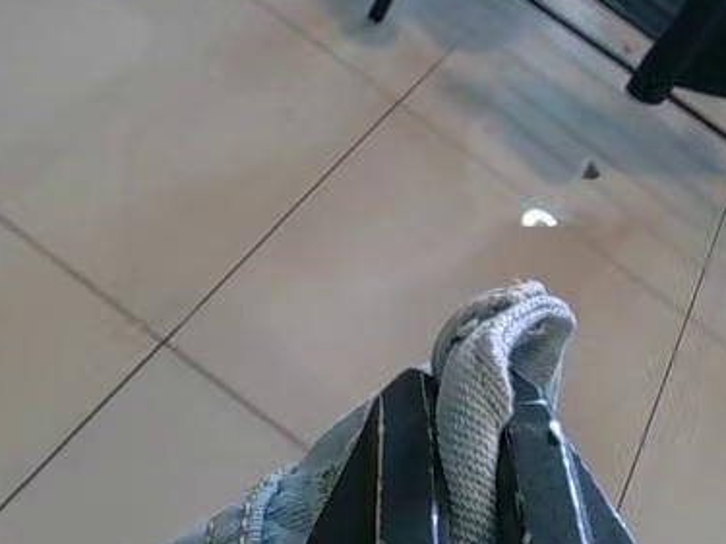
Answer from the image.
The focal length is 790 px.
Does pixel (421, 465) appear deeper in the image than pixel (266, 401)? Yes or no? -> no
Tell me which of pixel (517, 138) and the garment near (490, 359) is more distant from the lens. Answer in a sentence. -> Pixel (517, 138) is the farther one.
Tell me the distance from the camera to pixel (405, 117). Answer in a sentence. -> It's 1.129 metres away.
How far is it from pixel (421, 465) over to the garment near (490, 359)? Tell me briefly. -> About 0.016 metres.
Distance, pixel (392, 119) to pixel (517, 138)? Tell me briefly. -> 0.209 metres
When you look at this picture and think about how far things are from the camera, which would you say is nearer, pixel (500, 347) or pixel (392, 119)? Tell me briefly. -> Pixel (500, 347), it seems.
